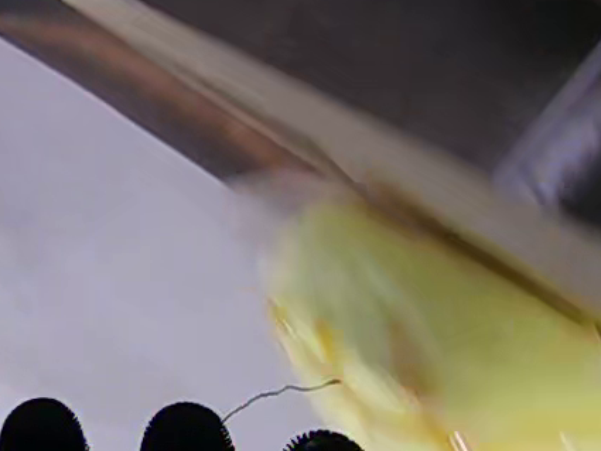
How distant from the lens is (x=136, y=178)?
49.1 centimetres

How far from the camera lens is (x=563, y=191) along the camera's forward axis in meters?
0.46

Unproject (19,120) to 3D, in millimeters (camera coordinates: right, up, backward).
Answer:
(-190, 74, -508)

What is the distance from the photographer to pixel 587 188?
1.513 feet

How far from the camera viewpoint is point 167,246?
0.48 m

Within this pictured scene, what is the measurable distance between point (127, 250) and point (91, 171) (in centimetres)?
6.0

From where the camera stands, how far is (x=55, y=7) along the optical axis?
51.8 cm

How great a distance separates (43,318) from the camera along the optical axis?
0.48 metres

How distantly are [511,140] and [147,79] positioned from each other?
0.21 m

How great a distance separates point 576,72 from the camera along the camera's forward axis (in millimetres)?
471

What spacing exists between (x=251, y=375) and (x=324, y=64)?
189 mm

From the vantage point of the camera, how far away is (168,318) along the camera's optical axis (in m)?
0.47

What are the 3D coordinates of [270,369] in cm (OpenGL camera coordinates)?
(-1.8, -8.4, -46.3)

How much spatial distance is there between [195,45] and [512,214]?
208 mm

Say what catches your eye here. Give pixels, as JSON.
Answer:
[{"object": "bread", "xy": [522, 423]}]
